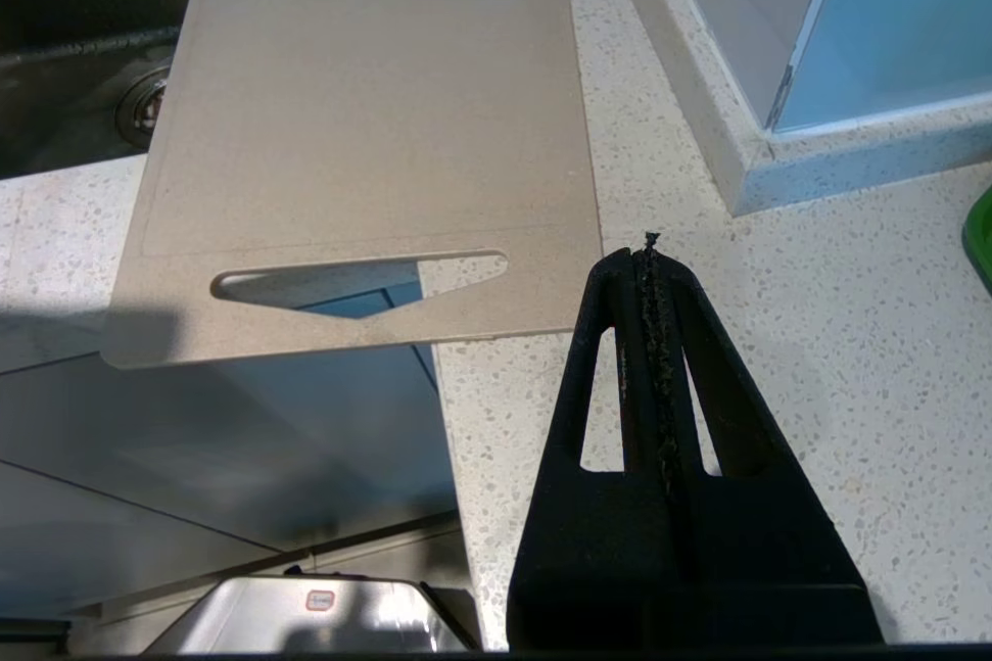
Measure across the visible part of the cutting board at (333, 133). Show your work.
Actual span ~ 24.8 cm
Edge pixels: (151, 149), (583, 113)
Span in pixels = sqrt((583 - 151)**2 + (149 - 113)**2) = 433 px
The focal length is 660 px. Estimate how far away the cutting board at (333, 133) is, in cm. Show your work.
Depth = focal length * actual span / span in pixels = 660 * 24.8 / 433 = 37.8 cm
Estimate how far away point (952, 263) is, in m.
0.343
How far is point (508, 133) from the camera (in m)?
0.377
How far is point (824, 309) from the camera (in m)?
0.329
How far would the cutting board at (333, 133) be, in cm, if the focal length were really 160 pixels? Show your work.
Depth = focal length * actual span / span in pixels = 160 * 24.8 / 433 = 9.2 cm
